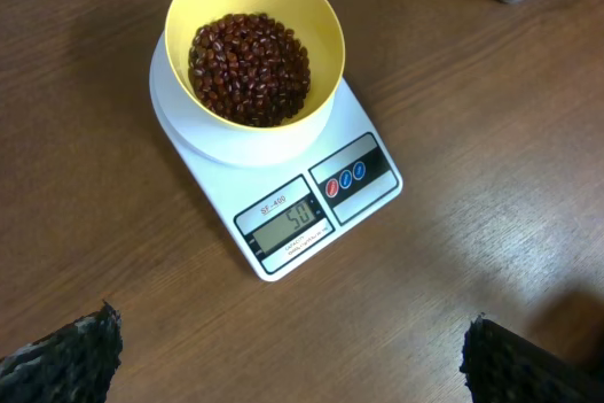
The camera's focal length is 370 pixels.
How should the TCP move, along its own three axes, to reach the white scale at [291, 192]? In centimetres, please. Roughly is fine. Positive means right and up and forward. [-1, -5, 21]
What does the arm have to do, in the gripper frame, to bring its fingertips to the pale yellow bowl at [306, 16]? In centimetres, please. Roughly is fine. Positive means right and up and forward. [1, 8, 24]
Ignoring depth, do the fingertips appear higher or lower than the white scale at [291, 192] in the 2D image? lower
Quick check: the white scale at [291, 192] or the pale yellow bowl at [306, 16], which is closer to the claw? white scale
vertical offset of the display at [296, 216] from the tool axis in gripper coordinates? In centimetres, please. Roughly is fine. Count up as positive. -7
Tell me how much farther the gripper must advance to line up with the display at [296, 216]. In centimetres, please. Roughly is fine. 20
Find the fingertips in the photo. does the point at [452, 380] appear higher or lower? lower
